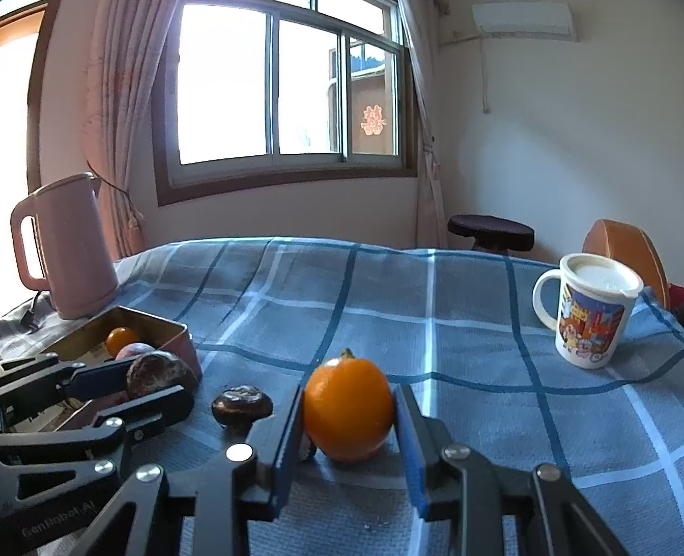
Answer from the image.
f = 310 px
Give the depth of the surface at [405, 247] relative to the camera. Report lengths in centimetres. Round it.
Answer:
244 cm
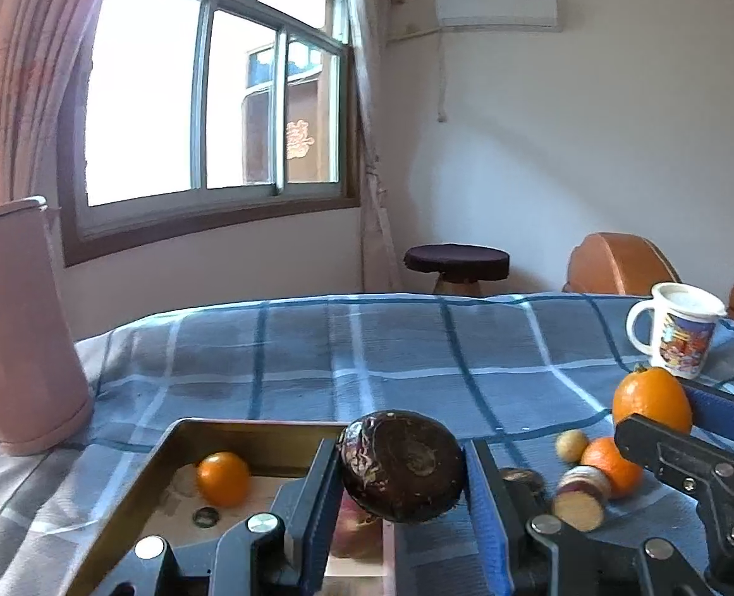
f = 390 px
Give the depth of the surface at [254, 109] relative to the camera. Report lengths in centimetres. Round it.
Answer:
166 cm
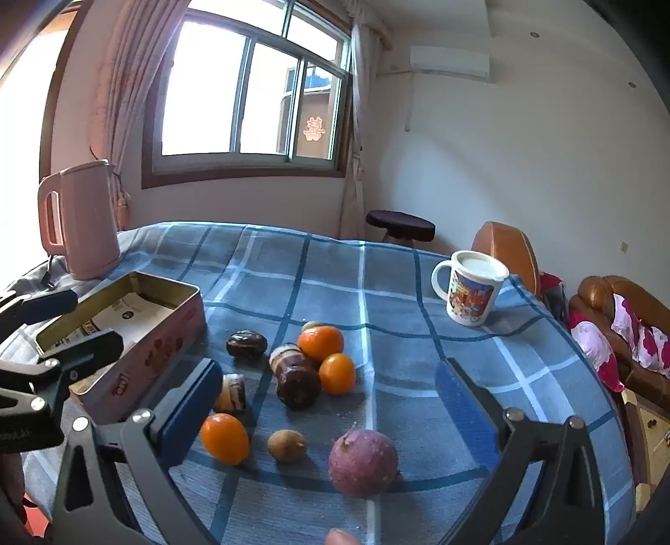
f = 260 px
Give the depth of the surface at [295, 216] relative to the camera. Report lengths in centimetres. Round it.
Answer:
200 cm
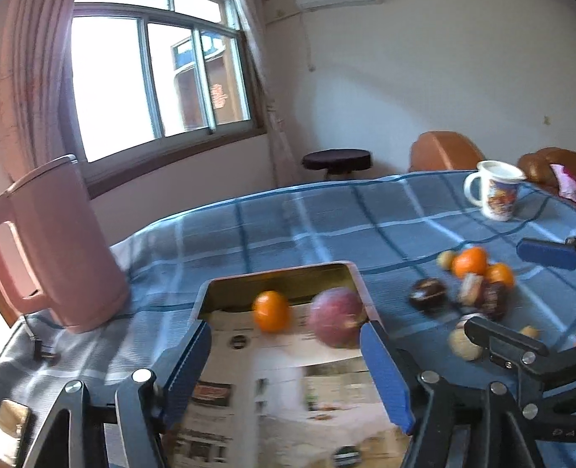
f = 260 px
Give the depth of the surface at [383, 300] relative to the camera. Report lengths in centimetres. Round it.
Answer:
25 cm
